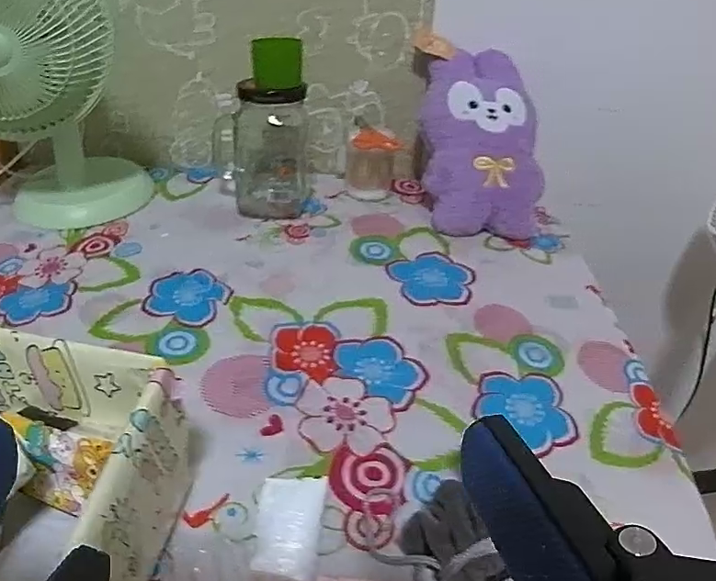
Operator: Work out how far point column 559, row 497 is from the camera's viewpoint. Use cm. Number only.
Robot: 8.9
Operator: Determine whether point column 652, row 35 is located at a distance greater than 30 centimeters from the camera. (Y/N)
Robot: Y
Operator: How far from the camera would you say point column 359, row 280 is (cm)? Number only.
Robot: 50.7
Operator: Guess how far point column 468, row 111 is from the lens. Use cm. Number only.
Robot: 58.0
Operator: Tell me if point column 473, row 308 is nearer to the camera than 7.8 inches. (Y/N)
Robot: N
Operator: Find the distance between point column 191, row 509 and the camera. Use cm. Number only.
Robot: 29.4
